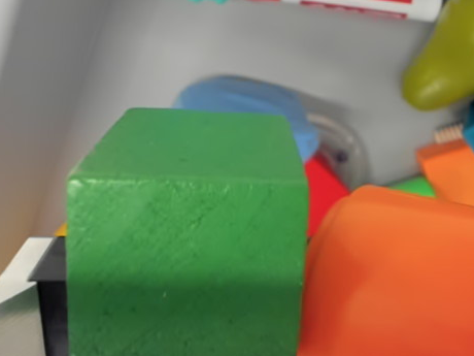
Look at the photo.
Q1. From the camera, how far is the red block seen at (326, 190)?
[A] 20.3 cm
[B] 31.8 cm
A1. B

